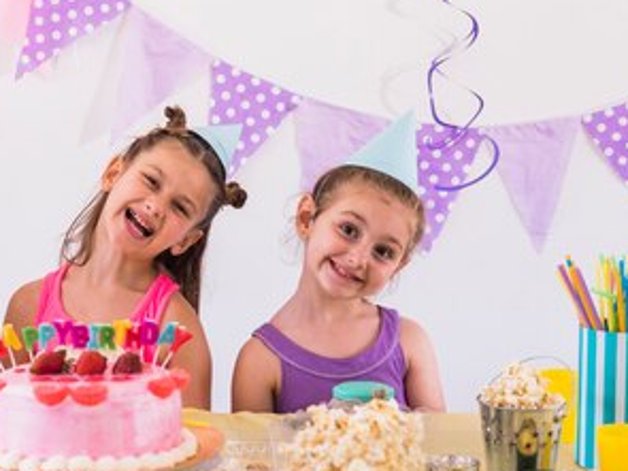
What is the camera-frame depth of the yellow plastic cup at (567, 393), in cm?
198.8
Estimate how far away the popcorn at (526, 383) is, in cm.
179.5
